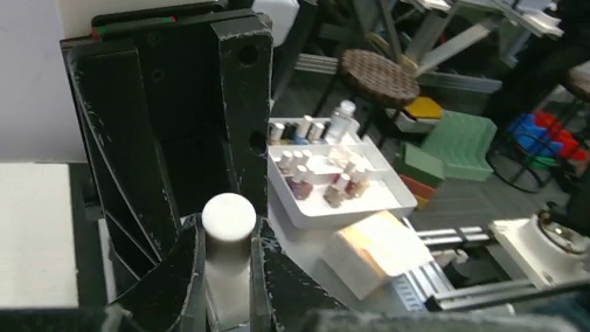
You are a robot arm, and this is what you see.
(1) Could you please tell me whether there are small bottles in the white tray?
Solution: Yes, there are several small bottles in the white tray.
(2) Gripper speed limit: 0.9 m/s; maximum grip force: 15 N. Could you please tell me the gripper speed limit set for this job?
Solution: The gripper speed limit is 0.9 m/s.
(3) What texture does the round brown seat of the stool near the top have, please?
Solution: Woven
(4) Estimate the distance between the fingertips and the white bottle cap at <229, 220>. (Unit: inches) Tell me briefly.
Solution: 0.6 inches in a straight line.
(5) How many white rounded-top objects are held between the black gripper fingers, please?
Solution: Just one
